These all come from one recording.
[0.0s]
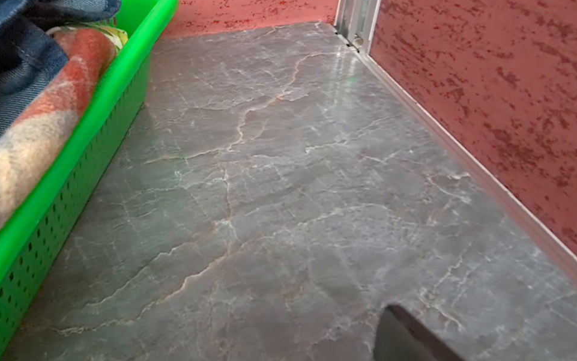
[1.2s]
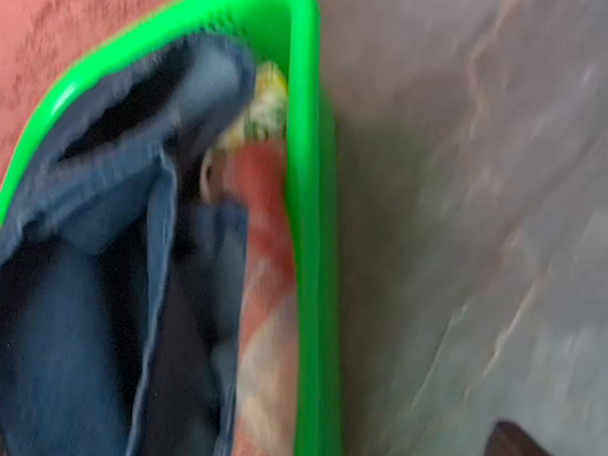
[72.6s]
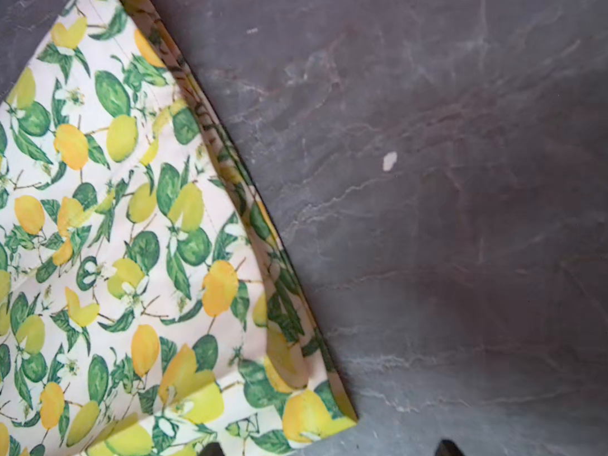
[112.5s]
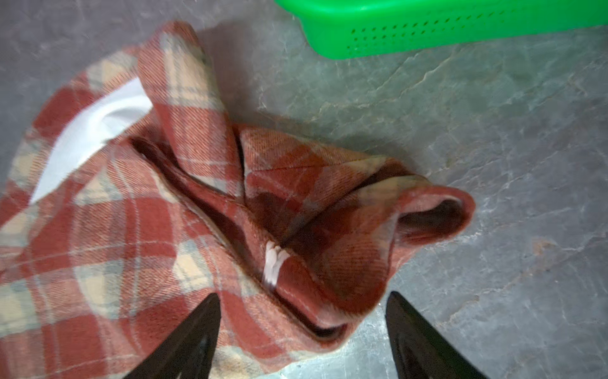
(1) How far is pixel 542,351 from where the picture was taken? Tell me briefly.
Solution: Pixel 542,351 sits about 17.8 centimetres away.
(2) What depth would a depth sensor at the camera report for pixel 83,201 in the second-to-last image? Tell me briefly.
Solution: It's roughly 22.2 centimetres from the lens.
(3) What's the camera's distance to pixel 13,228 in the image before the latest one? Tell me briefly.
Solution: Roughly 24.3 centimetres.
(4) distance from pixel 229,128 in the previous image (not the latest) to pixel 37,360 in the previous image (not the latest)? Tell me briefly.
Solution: The distance is about 17.3 centimetres.
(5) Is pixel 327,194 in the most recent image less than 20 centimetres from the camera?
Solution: yes
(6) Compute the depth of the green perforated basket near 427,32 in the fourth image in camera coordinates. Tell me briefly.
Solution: The green perforated basket near 427,32 in the fourth image sits about 16.8 centimetres away.
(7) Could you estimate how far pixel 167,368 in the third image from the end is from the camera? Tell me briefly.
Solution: 20.0 centimetres or so.
